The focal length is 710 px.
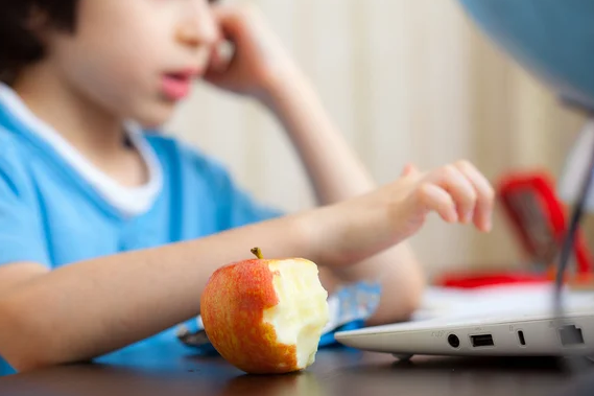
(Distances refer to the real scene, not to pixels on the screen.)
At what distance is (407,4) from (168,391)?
2041 millimetres

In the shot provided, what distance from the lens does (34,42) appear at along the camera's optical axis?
914mm

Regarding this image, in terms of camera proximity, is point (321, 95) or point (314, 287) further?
point (321, 95)

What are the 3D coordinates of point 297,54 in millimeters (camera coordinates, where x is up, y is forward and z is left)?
(396, 1955, 0)

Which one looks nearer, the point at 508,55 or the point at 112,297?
the point at 508,55

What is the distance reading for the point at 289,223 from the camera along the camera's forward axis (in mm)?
552

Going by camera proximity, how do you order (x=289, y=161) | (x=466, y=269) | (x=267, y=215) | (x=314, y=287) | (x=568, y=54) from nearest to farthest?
1. (x=568, y=54)
2. (x=314, y=287)
3. (x=267, y=215)
4. (x=289, y=161)
5. (x=466, y=269)

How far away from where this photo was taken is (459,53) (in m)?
2.38

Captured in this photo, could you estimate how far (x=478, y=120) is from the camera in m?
2.43

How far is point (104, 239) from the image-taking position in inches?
34.4

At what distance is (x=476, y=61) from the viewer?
2416 mm

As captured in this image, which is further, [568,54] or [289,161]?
[289,161]

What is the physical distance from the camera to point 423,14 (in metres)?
2.27

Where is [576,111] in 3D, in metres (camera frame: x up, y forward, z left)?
(0.05, 0.37, -0.15)

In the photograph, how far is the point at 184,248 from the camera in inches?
21.5

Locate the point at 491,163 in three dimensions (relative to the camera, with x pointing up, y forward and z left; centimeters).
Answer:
(12, 247, -68)

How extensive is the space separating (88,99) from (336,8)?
1.28 m

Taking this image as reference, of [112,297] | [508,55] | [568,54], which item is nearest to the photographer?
[568,54]

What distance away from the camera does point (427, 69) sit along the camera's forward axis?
7.52 ft

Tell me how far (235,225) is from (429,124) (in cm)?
134

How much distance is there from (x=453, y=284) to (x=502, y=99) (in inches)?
54.5

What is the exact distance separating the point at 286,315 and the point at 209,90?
4.54 ft

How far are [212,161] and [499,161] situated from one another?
1576 mm
